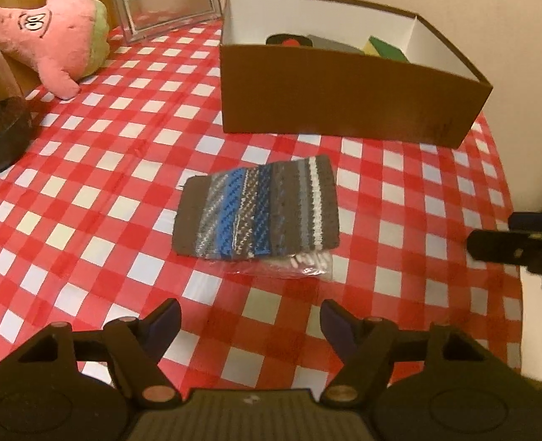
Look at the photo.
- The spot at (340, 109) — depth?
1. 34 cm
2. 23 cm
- 1
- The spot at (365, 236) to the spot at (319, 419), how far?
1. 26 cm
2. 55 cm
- 1
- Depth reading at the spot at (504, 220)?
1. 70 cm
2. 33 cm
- 2
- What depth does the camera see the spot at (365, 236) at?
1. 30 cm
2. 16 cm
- 1
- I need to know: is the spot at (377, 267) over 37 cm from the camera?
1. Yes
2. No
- 2
